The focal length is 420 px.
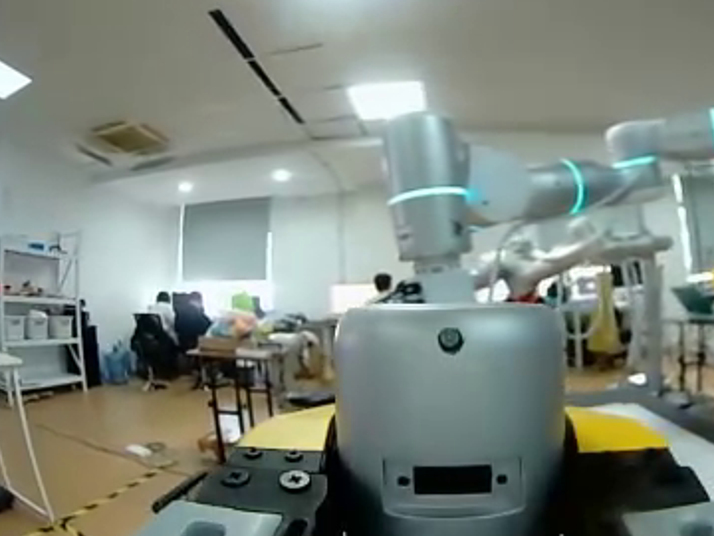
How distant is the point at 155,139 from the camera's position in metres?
3.898

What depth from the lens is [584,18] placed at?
2.020 meters

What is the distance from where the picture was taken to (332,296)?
16.548 feet

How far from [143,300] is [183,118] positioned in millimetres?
2812

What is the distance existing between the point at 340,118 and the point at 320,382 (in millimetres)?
2514

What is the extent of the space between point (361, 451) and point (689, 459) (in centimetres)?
50.2

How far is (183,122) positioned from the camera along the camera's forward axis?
357.6 centimetres

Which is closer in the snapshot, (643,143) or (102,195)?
(643,143)

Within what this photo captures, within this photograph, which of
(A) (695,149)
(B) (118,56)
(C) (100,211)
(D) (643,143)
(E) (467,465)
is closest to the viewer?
(E) (467,465)

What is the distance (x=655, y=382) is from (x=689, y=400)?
11.46 inches

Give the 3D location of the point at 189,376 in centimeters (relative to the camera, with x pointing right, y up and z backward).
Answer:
(-220.8, -138.5, -500.9)

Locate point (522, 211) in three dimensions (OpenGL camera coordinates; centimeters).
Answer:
(22.5, 7.7, -53.8)

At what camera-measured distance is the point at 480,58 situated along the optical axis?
2.656m

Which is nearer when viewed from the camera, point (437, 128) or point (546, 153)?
point (437, 128)

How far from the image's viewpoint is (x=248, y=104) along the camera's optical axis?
131.17 inches

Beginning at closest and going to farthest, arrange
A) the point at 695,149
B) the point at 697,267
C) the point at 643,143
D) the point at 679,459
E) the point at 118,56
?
the point at 679,459 < the point at 695,149 < the point at 643,143 < the point at 118,56 < the point at 697,267

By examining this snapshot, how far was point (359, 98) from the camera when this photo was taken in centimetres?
327.3

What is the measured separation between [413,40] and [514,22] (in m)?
0.681

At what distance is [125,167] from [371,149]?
3.084 meters

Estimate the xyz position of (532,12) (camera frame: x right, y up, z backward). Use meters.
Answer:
(1.001, 1.570, -2.062)

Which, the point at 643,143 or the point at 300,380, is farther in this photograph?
the point at 300,380

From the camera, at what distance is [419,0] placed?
6.779ft

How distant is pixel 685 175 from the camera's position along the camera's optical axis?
388.4 cm
